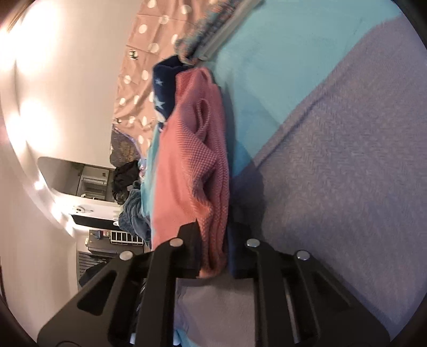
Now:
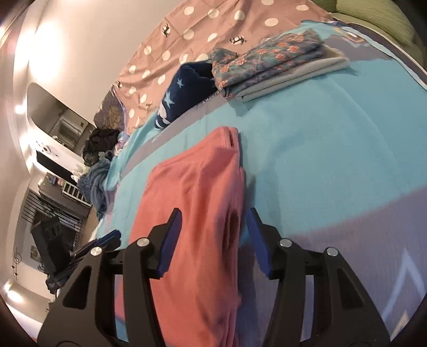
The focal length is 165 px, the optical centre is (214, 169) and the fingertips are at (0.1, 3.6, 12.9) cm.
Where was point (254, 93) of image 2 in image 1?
[213, 46]
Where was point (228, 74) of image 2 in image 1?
[185, 46]
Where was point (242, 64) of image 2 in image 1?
[193, 33]
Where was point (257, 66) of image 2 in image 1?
[204, 27]
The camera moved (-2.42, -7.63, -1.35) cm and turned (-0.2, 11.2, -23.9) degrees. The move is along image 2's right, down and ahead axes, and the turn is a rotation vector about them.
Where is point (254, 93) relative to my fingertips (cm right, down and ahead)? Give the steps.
In image 1: (213, 46)
Lens distortion: too large to triangulate
Depth by eye ≈ 23.7 cm
Right of the camera ≈ 6.5 cm
Down from the camera ≈ -12.1 cm
From the fingertips = (right, down, depth) - fingertips = (6.5, -12.1, 23.7) - (0.1, 3.6, 12.9) = (6.4, -15.7, 10.8) cm
If I closed now, would that point be between the fingertips? no
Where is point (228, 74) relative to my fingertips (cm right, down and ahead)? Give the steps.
In image 1: (185, 46)
Lens distortion: too large to triangulate
Depth by eye ≈ 24.5 cm
Right of the camera ≈ 2.4 cm
Down from the camera ≈ -16.1 cm
From the fingertips = (right, down, depth) - fingertips = (2.4, -16.1, 24.5) - (0.1, 3.6, 12.9) = (2.3, -19.7, 11.6) cm
If I closed now, would that point be between the fingertips? no
